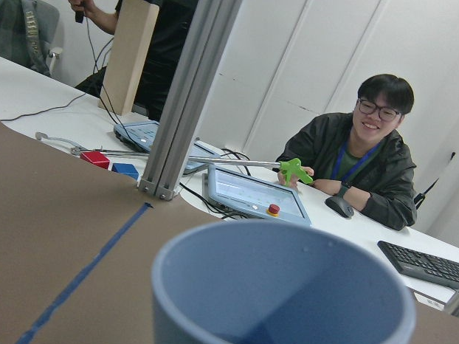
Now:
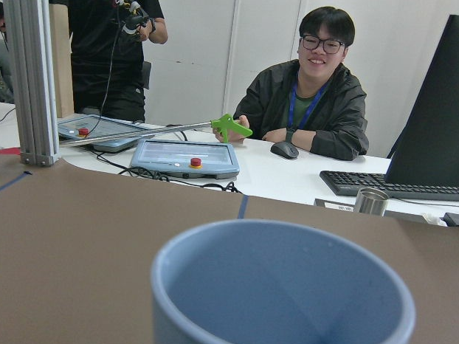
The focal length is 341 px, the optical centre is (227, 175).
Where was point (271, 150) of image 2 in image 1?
[326, 203]
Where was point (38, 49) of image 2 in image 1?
[205, 89]
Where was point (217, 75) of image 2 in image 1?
[254, 97]
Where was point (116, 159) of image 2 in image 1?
[188, 183]
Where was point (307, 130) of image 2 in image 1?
[361, 189]
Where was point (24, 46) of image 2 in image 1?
[192, 81]
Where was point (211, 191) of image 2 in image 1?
hidden
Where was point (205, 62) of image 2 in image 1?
[246, 81]
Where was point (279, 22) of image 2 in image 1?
[329, 63]
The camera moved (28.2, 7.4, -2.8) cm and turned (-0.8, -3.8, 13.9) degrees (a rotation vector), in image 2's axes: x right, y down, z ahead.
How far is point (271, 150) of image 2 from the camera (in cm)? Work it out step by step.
Match in image 1: (326, 203)
Lens distortion: small
Corrected for the turn = (326, 203) rotated by (0.8, 3.8, -13.9) degrees = (354, 171)
Parallax in x = 354 - 271 = 83 px
Pixels from centre = 354 - 227 = 127 px
Depth = (focal length × move right - pixels from centre × move ahead) / parallax = (341 × 28.2 - 127 × (-2.8)) / 83 = (9616.2 - (-355.6)) / 83 = 9971.8 / 83 = 120.1 cm
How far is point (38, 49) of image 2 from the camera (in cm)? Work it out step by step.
Match in image 1: (205, 89)
Lens distortion: small
Corrected for the turn = (205, 89) rotated by (0.8, 3.8, -13.9) degrees = (207, 89)
Parallax in x = 207 - 38 = 169 px
Pixels from centre = 207 - 227 = -20 px
Depth = (focal length × move right - pixels from centre × move ahead) / parallax = (341 × 28.2 - (-20) × (-2.8)) / 169 = (9616.2 - 56) / 169 = 9560.2 / 169 = 56.6 cm
